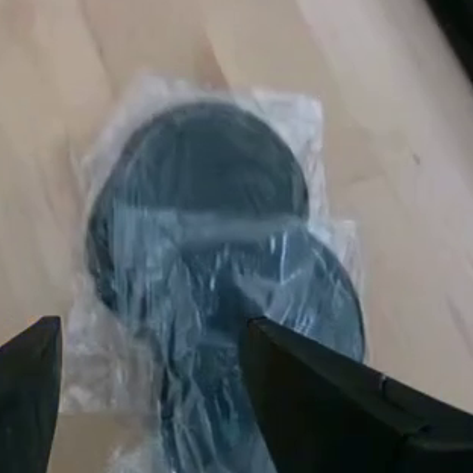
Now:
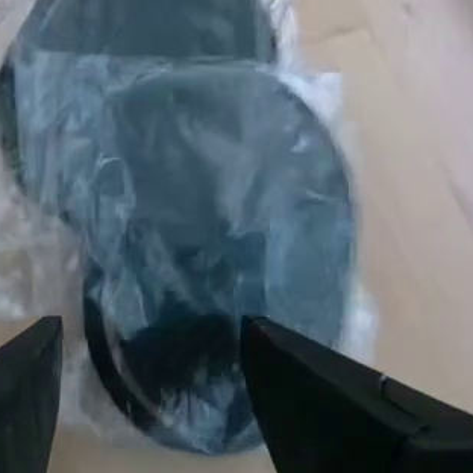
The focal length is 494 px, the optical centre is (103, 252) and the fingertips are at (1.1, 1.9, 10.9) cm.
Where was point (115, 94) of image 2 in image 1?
[183, 240]
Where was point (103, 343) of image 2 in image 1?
[172, 440]
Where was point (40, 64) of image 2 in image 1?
[125, 216]
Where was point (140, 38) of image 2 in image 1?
[202, 193]
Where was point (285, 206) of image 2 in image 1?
[314, 329]
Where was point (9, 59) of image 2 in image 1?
[101, 209]
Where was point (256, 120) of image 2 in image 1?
[291, 263]
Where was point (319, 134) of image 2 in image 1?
[339, 274]
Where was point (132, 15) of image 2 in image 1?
[196, 175]
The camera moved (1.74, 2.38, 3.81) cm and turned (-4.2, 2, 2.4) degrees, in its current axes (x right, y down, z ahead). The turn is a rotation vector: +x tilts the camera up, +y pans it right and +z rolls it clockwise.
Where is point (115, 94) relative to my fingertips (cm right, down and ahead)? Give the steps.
In image 1: (183, 240)
Lens distortion: small
With the camera's turn undone = (183, 240) rotated by (4.2, -2, -2.4) degrees = (164, 201)
Shift in y = 201 - 94 = 107 px
Pixels from centre = 201 - 252 = -51 px
Depth = (focal length * move down - pixels from centre * move ahead) / shift = (494 * 2.38 - (-51) * 3.81) / 107 = (1175.72 - (-194.31)) / 107 = 1370.03 / 107 = 12.8 cm
Right of the camera = (x - centre x) * depth / focal length = (115 - 103) * 12.8 / 494 = 0.3 cm
Down from the camera = (y - centre y) * depth / focal length = (94 - 252) * 12.8 / 494 = -4.1 cm
From the fingertips = (right, down, depth) - fingertips = (0.3, -4.1, 12.8) - (1.1, 1.9, 10.9) = (-0.8, -6.0, 1.9) cm
Between the fingers? no
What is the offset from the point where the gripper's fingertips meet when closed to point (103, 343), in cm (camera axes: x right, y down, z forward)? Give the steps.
In image 1: (172, 440)
Lens distortion: small
With the camera's turn undone = (172, 440) rotated by (4.2, -2, -2.4) degrees = (160, 396)
Shift in x = 160 - 103 = 57 px
Pixels from centre = 160 - 103 = 57 px
Depth = (focal length * move right - pixels from centre * move ahead) / shift = (494 * 1.74 - 57 * 3.81) / 57 = (859.56 - 217.17) / 57 = 642.39 / 57 = 11.3 cm
Right of the camera = (x - centre x) * depth / focal length = (103 - 103) * 11.3 / 494 = 0.0 cm
Down from the camera = (y - centre y) * depth / focal length = (343 - 252) * 11.3 / 494 = 2.1 cm
From the fingertips = (right, down, depth) - fingertips = (0.0, 2.1, 11.3) - (1.1, 1.9, 10.9) = (-1.1, 0.2, 0.4) cm
Between the fingers? yes
